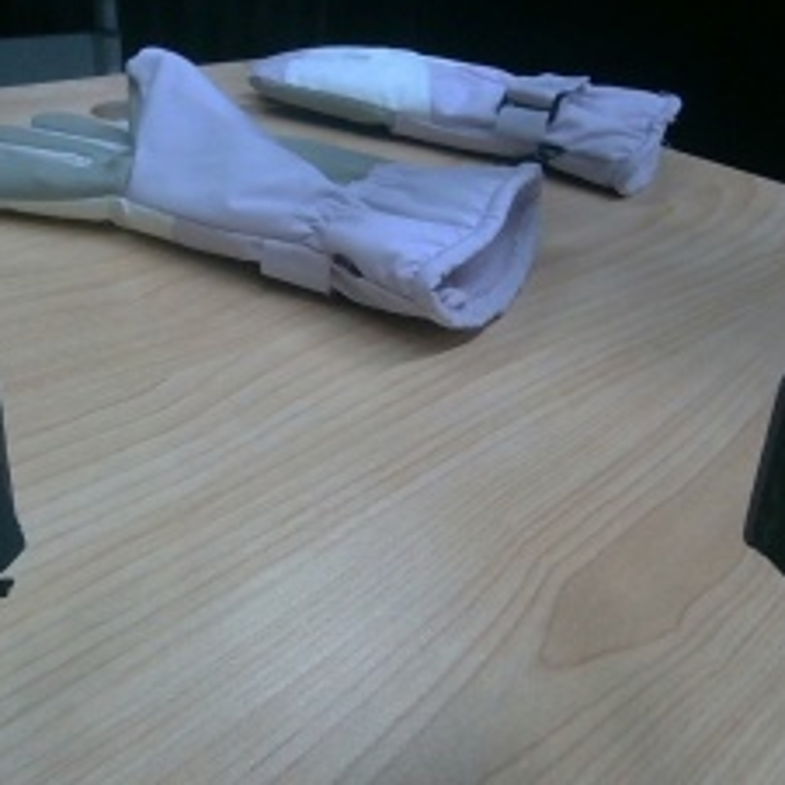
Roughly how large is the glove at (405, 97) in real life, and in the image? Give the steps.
True size ~ 23.3 cm
Edges: (255, 69), (658, 146)
Apparent size = sqrt((658 - 255)**2 + (146 - 69)**2) = 410 px
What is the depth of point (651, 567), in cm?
17.7
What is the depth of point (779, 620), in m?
0.17
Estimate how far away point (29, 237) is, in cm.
30.3
